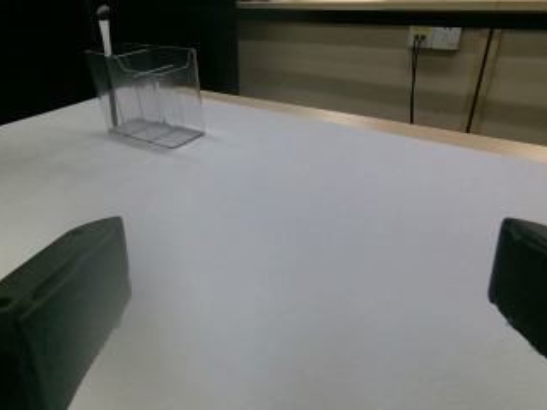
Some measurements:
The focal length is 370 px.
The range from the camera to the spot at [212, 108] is 55.2 cm.
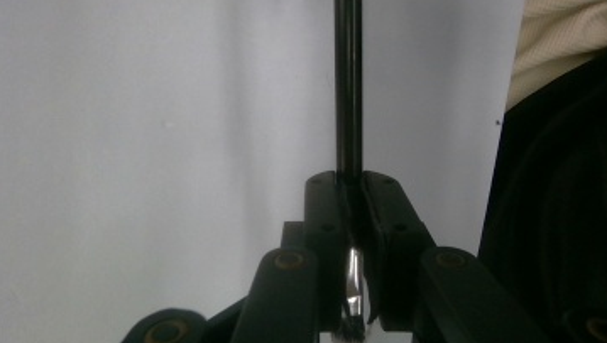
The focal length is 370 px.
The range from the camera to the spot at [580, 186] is 19.2 cm.
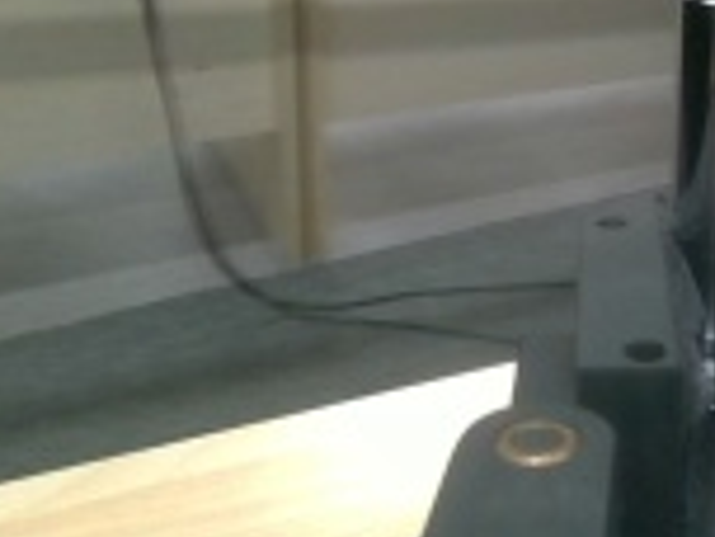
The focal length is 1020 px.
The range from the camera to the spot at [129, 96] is 141.1 cm.
